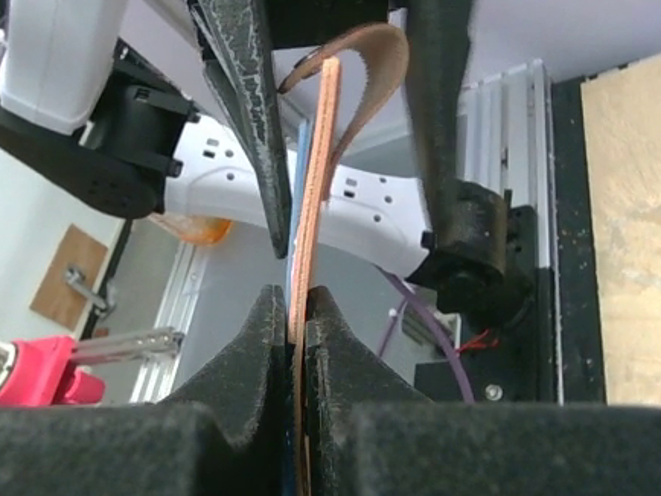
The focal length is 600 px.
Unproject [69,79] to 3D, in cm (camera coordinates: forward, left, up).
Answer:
(33.6, 15.2, 9.8)

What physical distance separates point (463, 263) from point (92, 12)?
29.8cm

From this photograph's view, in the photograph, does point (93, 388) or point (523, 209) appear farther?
point (93, 388)

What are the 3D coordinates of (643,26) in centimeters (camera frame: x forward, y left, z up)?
(60.2, -31.3, 22.2)

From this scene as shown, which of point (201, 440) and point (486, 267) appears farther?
point (486, 267)

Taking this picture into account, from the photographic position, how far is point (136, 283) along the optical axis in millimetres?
2656

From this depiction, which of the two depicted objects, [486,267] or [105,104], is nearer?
[105,104]

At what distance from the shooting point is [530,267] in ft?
1.809

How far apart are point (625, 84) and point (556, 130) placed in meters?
0.076

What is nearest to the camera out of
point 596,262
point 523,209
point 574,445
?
point 574,445

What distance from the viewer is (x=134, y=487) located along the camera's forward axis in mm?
32

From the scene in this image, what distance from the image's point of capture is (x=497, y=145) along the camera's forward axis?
65.7cm

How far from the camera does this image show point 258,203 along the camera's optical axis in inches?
16.50

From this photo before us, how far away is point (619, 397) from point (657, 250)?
0.417ft

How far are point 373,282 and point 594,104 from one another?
0.291m

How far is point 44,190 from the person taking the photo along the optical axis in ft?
8.657

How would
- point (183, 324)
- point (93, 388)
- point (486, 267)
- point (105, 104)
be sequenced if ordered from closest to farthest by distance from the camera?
point (105, 104)
point (486, 267)
point (183, 324)
point (93, 388)

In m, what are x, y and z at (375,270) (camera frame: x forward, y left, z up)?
(0.671, -0.049, -0.024)

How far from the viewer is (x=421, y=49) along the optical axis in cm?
14.2

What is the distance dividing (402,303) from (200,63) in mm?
367

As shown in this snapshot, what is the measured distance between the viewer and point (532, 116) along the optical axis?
64.9 centimetres

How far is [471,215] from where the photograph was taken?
457 millimetres

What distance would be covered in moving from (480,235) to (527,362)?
0.129m
